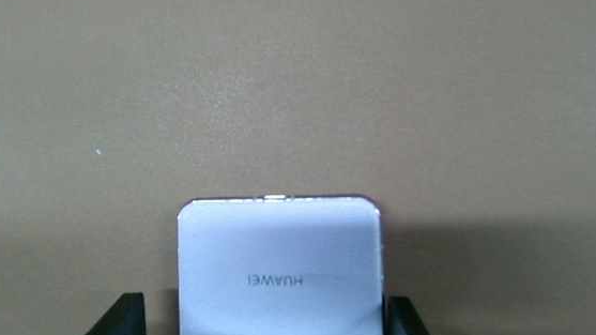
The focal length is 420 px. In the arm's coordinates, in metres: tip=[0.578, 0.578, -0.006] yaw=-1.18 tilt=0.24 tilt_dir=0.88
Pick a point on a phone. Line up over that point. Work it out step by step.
Phone: pixel (279, 294)
Where the gripper would land: (270, 306)
Error right in the image ≈ 0.007 m
Error up in the image ≈ 0.009 m
Image right, in the arm's axes = (cos(yaw), sin(yaw)) = (cos(-1.18), sin(-1.18)) = (0.381, -0.925)
Image up, in the arm's axes = (-sin(yaw), cos(yaw)) = (0.925, 0.381)
Move = error right × image right + error up × image up = 0.007 × (0.381, -0.925) + 0.009 × (0.925, 0.381) = (0.011, -0.003) m
Goal = tip + move = (0.578, 0.578) + (0.011, -0.003) = (0.589, 0.575) m
Length of the move = √(0.011² + (-0.003)²) = 0.011 m
Lined up before the move (within 0.02 m)? 0.011 < 0.02, so yes
